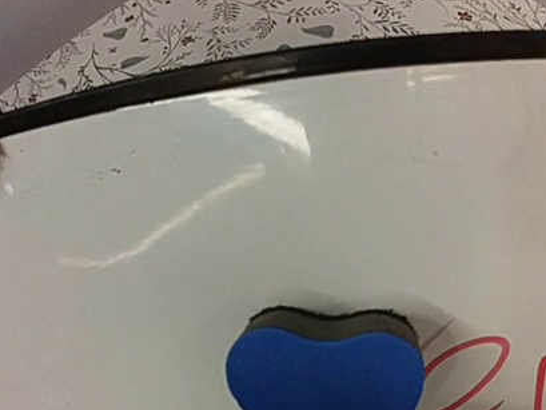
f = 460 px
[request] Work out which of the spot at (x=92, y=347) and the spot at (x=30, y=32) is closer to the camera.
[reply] spot at (x=92, y=347)
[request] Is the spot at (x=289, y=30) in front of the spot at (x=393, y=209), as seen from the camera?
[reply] No
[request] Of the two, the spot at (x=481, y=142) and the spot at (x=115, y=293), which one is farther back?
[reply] spot at (x=115, y=293)
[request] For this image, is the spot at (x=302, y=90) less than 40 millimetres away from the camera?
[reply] No
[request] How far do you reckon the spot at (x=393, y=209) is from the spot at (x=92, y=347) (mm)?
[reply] 85
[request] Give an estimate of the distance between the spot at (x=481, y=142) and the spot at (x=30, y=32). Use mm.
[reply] 547
